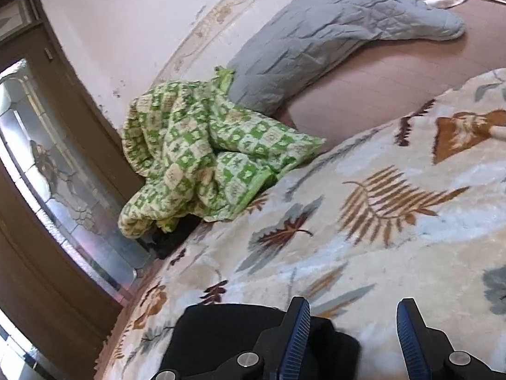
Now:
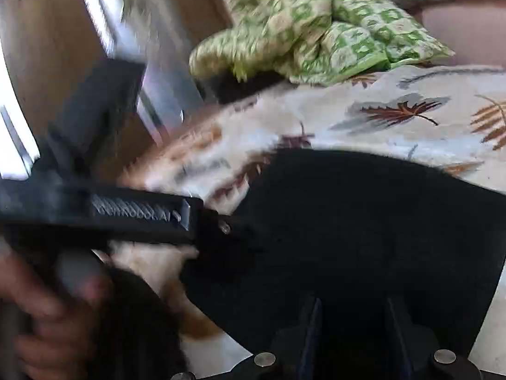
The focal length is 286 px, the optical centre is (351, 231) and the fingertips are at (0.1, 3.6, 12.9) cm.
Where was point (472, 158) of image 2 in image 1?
[338, 263]
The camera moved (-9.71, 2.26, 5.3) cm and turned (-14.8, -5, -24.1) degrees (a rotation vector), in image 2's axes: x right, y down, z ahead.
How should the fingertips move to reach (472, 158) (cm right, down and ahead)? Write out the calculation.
In image 1: (338, 263)
Lens distortion: too large to triangulate
Estimated depth ≈ 24.1 cm
Right of the camera ≈ 11.2 cm
Down from the camera ≈ -6.7 cm
From the fingertips = (right, down, depth) - fingertips = (11.2, -6.7, 24.1) - (0.1, 3.6, 12.9) = (11.1, -10.3, 11.2) cm
Between the fingers? no
